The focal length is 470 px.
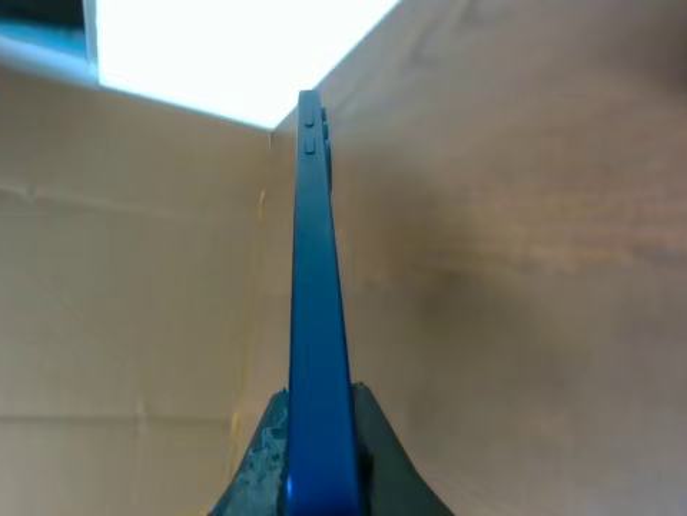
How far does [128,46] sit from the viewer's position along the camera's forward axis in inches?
28.30

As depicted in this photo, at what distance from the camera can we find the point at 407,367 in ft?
1.467

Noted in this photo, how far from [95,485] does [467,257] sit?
760 millimetres

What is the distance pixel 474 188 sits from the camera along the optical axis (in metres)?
0.403

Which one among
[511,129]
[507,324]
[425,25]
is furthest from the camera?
[425,25]

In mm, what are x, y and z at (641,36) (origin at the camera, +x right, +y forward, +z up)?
(178, 291, 133)

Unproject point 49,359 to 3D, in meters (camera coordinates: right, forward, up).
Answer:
(-0.506, 0.758, -0.174)

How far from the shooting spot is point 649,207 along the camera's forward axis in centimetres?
27.2

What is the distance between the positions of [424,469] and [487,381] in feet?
0.353

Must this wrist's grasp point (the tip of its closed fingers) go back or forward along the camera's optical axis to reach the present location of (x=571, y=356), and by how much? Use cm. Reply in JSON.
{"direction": "forward", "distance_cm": 20.5}

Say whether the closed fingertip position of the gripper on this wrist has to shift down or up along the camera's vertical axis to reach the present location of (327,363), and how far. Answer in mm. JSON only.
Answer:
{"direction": "up", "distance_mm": 18}

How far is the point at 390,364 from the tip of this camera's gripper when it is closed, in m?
0.391

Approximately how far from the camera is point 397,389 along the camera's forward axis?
1.496ft

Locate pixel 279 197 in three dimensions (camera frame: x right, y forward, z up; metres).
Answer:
(-0.122, 0.876, 0.116)

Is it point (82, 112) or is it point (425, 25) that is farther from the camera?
point (82, 112)

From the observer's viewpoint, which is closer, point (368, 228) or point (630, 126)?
point (630, 126)

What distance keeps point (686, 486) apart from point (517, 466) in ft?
0.339

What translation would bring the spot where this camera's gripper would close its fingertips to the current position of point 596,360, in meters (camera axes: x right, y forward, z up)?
(0.156, 0.191, -0.026)

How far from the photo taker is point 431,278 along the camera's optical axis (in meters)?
0.437

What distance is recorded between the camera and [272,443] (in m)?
0.070

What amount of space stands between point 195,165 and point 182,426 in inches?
19.67

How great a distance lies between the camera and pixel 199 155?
0.905 metres

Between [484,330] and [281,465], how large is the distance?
0.326 metres

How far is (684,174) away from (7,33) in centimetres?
99.3

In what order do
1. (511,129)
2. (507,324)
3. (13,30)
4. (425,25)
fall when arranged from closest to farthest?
(507,324) → (511,129) → (425,25) → (13,30)

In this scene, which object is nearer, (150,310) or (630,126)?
(630,126)

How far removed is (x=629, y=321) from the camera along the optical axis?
272 mm
